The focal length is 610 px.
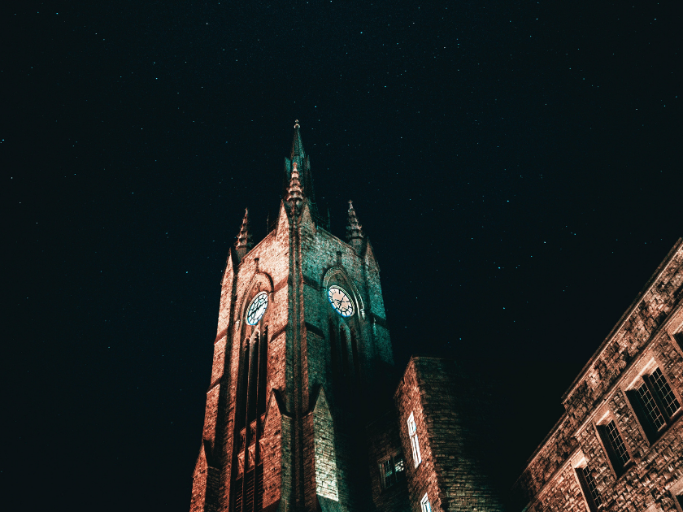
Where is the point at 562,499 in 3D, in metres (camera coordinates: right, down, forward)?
(6.80, 7.55, 19.52)

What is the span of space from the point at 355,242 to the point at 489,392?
80.9ft

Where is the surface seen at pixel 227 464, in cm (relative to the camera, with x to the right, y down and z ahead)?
(-650, 1184, 3436)

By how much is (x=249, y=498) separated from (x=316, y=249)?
1832 centimetres

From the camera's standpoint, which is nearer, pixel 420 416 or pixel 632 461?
pixel 632 461

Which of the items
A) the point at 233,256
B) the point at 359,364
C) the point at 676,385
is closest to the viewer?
the point at 676,385

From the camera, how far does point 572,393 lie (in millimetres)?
19561

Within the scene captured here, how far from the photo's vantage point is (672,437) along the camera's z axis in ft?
50.8

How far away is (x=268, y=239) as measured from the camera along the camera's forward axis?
151ft

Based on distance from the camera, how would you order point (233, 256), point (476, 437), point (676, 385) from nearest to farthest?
point (676, 385), point (476, 437), point (233, 256)

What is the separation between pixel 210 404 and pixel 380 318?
13661 mm

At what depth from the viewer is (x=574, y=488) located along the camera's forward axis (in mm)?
18890

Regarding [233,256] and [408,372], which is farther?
[233,256]

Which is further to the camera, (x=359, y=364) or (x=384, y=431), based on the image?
(x=359, y=364)

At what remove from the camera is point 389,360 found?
138 ft

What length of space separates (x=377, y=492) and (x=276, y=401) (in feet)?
23.3

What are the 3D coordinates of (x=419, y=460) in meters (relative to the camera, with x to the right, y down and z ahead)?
(3.38, 8.90, 26.95)

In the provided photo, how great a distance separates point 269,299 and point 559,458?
2437 centimetres

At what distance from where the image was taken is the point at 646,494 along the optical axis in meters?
16.0

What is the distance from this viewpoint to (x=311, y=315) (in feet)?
126

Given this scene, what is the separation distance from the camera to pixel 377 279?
158 feet

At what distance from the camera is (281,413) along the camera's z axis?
32.5 m

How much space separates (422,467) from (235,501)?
39.2ft
